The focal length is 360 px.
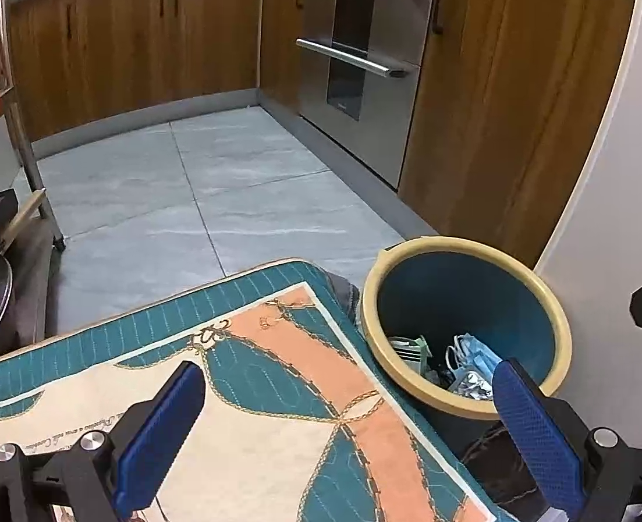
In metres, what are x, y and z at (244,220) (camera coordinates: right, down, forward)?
(-0.200, -0.106, 0.919)

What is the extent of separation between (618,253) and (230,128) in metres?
1.43

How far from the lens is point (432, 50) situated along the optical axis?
0.60 m

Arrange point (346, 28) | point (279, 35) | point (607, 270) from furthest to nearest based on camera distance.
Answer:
point (279, 35)
point (346, 28)
point (607, 270)

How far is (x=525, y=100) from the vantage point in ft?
1.51

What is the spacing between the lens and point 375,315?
362mm

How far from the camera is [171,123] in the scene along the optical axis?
1452 mm

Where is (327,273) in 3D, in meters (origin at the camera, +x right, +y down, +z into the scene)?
(0.009, 0.019, 0.525)

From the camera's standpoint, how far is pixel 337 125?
3.349ft

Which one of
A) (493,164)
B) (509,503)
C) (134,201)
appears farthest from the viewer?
(134,201)

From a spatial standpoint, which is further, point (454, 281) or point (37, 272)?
point (37, 272)

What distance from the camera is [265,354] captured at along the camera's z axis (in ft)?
1.17

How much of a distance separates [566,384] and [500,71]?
0.51 meters

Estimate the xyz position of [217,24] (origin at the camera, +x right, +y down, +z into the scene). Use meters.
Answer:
(-0.463, -1.017, 1.252)

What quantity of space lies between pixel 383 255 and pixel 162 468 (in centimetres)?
38.2

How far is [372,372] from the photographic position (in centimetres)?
34.2

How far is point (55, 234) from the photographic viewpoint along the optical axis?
75.3 cm

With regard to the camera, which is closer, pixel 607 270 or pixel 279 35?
pixel 607 270

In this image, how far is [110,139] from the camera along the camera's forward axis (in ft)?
4.35

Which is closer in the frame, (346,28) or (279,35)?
(346,28)

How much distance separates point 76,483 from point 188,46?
1.64 metres

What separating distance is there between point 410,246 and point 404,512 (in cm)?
31.4

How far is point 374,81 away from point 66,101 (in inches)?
50.91
